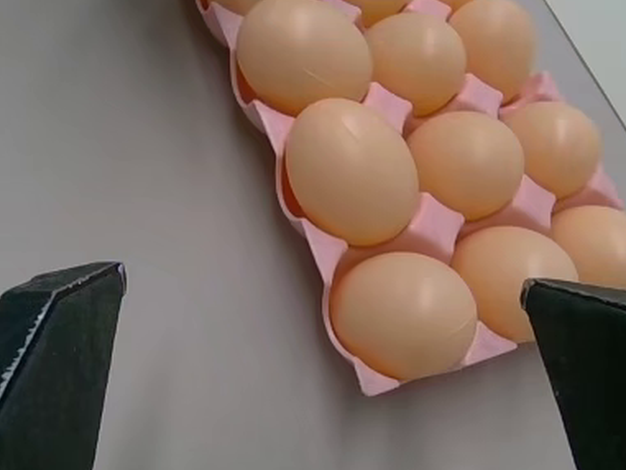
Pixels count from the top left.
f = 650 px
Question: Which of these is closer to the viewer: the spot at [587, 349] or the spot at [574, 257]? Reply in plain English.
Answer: Going with the spot at [587, 349].

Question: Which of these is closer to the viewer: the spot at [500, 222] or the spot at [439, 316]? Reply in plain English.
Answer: Going with the spot at [439, 316].

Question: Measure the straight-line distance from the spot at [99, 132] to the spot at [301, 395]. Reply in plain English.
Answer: Straight line: 4.6 inches.

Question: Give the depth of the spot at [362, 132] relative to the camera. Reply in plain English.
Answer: Looks like 8.0 inches.

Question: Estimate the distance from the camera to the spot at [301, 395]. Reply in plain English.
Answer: Its depth is about 8.1 inches.

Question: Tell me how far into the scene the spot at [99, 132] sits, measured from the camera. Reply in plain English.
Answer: Roughly 9.1 inches.

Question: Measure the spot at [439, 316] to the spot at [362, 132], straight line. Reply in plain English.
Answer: Around 2.4 inches, point to point.

